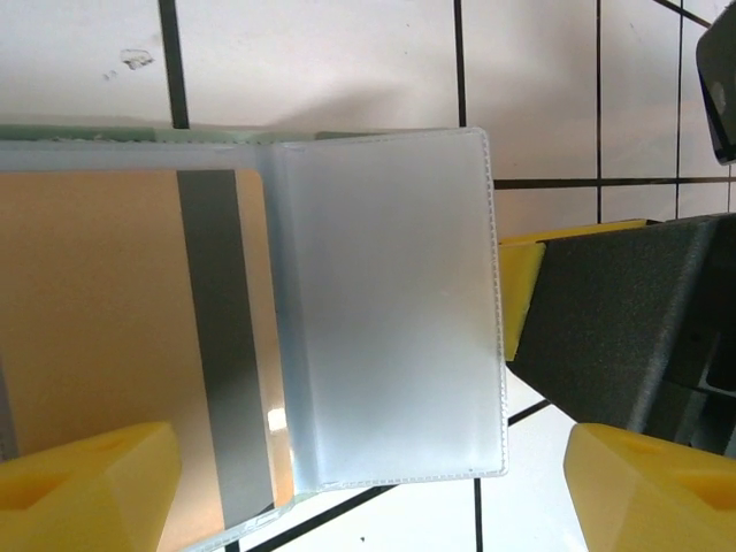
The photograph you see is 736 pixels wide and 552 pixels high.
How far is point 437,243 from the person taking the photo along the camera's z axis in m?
0.116

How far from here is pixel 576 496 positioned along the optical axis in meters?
0.091

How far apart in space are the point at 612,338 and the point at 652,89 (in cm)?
21.6

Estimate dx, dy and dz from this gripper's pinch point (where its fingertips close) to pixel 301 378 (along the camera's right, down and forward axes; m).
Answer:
(-0.019, -0.007, 0.028)

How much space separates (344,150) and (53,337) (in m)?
0.076

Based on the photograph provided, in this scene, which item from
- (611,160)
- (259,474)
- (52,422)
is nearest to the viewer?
(52,422)

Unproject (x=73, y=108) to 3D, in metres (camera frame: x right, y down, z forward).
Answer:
(-0.062, -0.036, 0.095)

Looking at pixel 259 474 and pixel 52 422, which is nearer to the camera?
pixel 52 422

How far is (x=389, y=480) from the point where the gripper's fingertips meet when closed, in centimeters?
3.7

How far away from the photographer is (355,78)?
136 millimetres

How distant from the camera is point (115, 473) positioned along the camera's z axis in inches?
2.90

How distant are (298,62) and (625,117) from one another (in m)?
0.194

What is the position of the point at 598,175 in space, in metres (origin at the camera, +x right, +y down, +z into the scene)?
(0.116, -0.051, 0.225)

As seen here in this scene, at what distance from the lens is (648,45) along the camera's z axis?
0.247 meters

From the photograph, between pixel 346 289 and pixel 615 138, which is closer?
pixel 346 289

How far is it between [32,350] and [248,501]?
6.1 cm

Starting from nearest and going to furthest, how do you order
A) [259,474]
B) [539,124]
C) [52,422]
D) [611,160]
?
[52,422] → [259,474] → [539,124] → [611,160]

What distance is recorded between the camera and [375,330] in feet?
0.391

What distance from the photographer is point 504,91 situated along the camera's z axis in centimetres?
17.7

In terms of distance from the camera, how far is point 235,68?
0.114 meters

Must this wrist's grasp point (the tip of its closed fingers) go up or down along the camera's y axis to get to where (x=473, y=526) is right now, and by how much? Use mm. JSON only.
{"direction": "down", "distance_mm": 67}

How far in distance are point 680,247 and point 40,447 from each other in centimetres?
13.9

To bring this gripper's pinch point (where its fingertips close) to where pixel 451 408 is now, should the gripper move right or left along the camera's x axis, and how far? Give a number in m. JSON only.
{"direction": "right", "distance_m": 0.021}

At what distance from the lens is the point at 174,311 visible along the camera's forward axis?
0.098 meters

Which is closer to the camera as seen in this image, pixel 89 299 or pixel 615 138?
pixel 89 299

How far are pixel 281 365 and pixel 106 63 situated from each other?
8.0 cm

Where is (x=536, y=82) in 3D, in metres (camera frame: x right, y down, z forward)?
(0.071, -0.082, 0.189)
